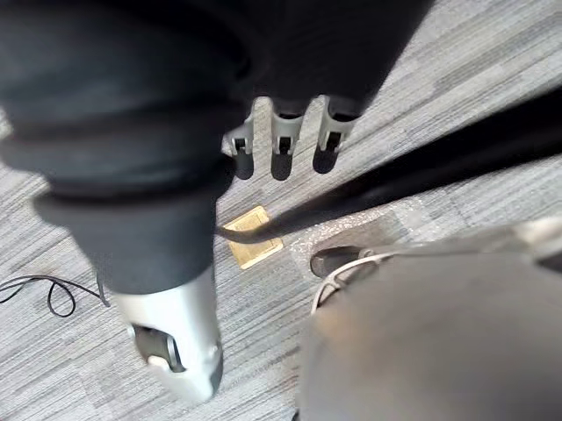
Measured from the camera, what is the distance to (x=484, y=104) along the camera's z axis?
1.713 feet

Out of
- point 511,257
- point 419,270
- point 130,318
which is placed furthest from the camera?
point 419,270

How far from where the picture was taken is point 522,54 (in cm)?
51.8

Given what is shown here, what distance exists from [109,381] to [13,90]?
2.482 feet

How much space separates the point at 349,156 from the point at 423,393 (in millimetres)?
480

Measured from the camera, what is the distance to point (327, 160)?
0.582 ft

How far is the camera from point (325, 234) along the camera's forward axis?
21.68 inches

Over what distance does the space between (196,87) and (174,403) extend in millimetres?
703

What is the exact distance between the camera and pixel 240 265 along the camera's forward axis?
57.2 cm

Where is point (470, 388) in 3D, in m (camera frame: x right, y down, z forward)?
(0.093, 0.079, 0.122)

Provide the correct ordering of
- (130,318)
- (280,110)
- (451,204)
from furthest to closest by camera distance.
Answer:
(451,204), (280,110), (130,318)

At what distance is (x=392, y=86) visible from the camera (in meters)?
0.55

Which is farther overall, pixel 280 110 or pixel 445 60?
pixel 445 60

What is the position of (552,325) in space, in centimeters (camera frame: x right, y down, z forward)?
(13.2, 5.0, 12.1)

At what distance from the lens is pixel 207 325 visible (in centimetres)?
6.7

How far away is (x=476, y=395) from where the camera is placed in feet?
0.39

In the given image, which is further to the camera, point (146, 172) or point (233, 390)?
point (233, 390)

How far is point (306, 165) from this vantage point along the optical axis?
56.3 cm

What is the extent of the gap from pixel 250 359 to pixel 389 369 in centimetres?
45.2

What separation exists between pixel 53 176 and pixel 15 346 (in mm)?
902

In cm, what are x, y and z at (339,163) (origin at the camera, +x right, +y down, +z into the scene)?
(14.0, -11.9, 55.5)

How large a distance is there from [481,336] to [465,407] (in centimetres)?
4.0

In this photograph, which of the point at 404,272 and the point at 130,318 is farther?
the point at 404,272
